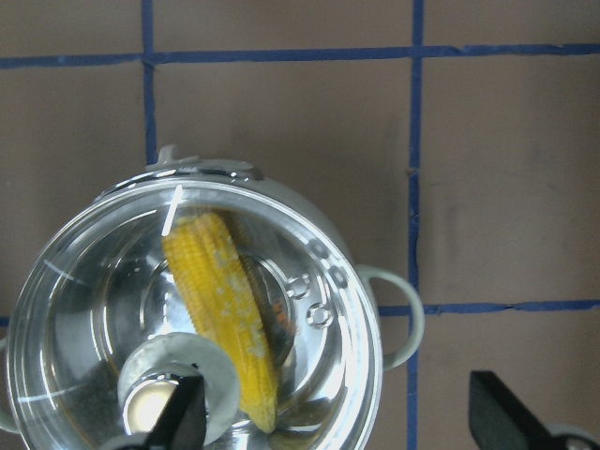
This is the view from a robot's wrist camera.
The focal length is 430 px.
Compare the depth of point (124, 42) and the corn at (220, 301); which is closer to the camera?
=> the corn at (220, 301)
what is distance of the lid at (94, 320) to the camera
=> 333 millimeters
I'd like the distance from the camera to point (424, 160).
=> 399 millimeters
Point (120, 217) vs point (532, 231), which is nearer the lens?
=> point (120, 217)
